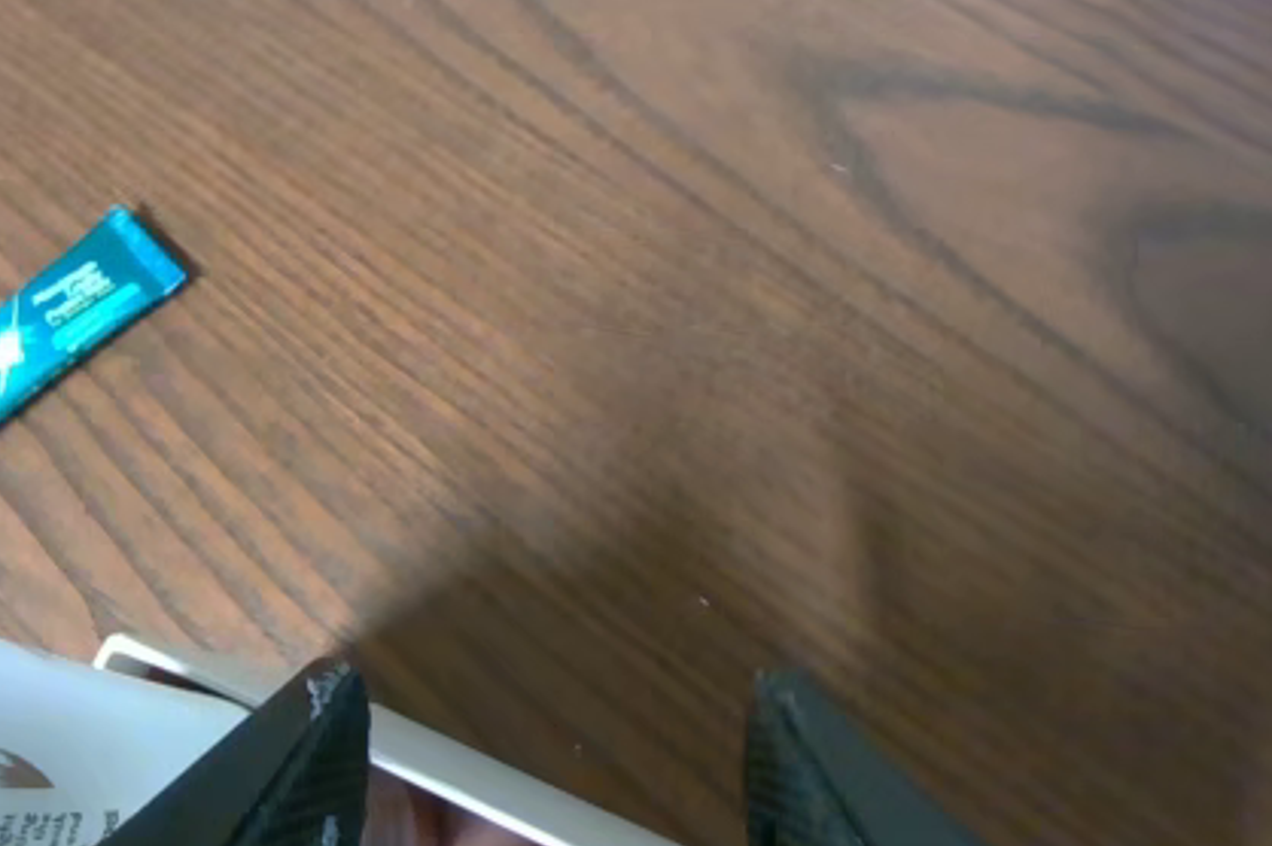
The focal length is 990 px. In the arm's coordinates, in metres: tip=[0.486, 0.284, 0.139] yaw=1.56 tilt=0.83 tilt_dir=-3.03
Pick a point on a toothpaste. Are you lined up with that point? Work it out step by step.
Toothpaste: at (117, 275)
Spot straight below the gripper: (630, 772)
Error right in the picture ~ -0.141 m
Error up in the picture ~ 0.130 m
Picture right, in the arm's axes = (cos(yaw), sin(yaw)) = (cos(1.56), sin(1.56)) = (0.011, 1.000)
Picture up, in the arm's axes = (-sin(yaw), cos(yaw)) = (-1.000, 0.011)
Move = error right * picture right + error up * picture up = -0.141 * (0.011, 1.000) + 0.130 * (-1.000, 0.011) = (-0.132, -0.140) m
New position = tip + move = (0.486, 0.284) + (-0.132, -0.140) = (0.354, 0.144) m
Distance to move = sqrt((-0.132)**2 + (-0.140)**2) = 0.192 m
Lined up (within 0.02 m)? 0.192 >= 0.02, so no
